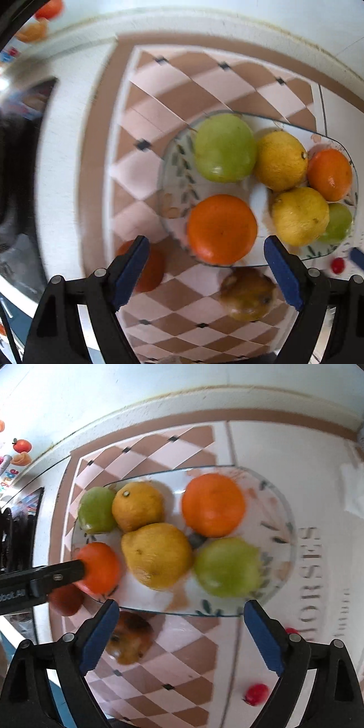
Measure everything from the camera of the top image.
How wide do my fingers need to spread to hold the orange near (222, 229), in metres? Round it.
0.06 m.

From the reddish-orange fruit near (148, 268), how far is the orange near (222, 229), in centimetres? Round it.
8 cm.

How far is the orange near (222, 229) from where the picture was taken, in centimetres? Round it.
13 cm.

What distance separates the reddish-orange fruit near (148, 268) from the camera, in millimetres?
137 mm.

